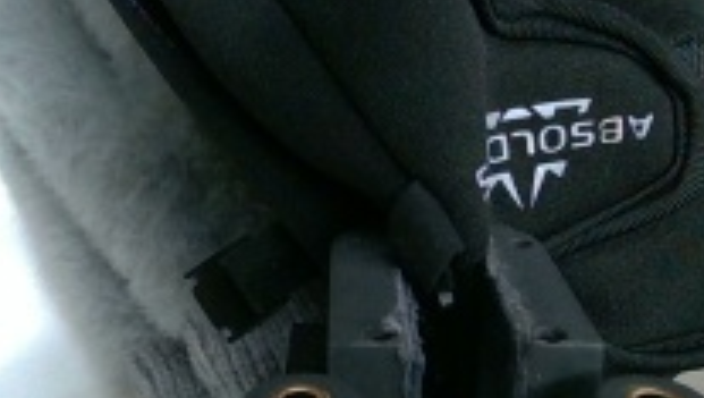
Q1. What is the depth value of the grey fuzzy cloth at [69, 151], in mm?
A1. 167 millimeters.

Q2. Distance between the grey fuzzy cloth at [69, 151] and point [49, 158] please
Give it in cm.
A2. 0.6 centimeters.

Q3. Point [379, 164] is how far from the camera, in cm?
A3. 9.5 centimeters.

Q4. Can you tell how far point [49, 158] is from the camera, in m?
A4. 0.169 meters.

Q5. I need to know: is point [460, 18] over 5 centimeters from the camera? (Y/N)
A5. Y.

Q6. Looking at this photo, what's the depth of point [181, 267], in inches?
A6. 6.3 inches.

